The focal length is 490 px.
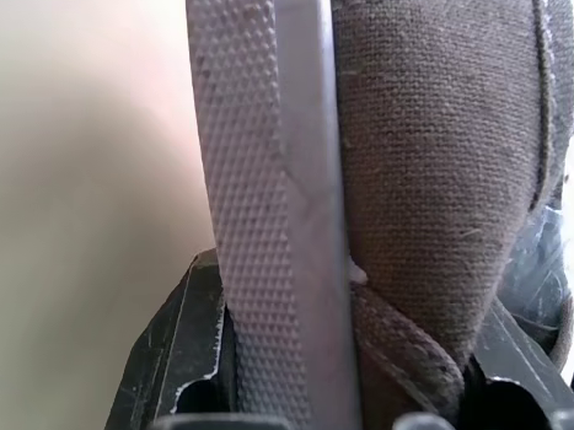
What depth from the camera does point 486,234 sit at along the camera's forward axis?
0.205 ft

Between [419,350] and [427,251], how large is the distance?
1.2cm

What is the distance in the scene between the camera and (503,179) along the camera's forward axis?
0.212ft

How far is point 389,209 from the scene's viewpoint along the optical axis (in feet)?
0.204

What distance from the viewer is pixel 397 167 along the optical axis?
62 millimetres

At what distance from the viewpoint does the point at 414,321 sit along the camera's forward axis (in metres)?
0.061

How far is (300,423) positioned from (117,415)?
2.4 cm

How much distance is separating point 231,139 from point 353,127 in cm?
1.6

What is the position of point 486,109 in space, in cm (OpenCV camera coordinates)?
(2.6, -1.4, 6.5)

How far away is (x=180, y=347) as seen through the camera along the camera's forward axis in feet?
0.210

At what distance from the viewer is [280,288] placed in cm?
6.3

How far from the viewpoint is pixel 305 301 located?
0.063 metres

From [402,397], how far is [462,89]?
4.1 centimetres

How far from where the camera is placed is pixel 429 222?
0.061 metres

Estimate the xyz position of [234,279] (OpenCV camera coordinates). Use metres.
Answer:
(-0.007, 0.009, 0.066)

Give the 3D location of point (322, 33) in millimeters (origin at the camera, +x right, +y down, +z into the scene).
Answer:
(5, -23, 64)

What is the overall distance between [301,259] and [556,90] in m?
0.046

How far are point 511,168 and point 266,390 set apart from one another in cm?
4.5
